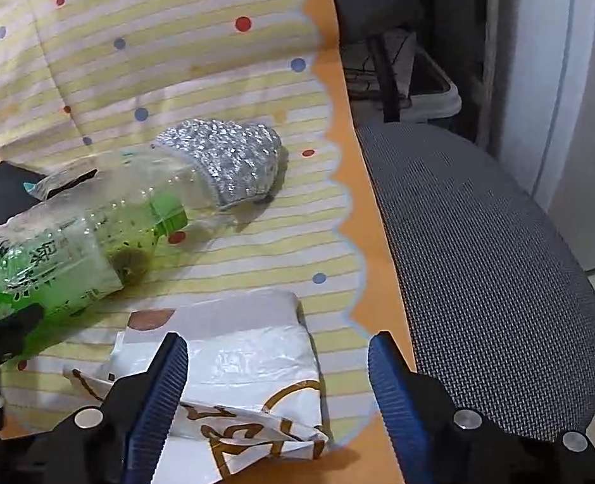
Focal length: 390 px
the depth at the spot at pixel (556, 19)? I need it in meters.
0.378
From where this photo was taken, how far away is the spot at pixel (137, 403)? I need it in meters.
0.080
Estimate the distance between the camera and the spot at pixel (507, 302). I need it in meters.
0.208
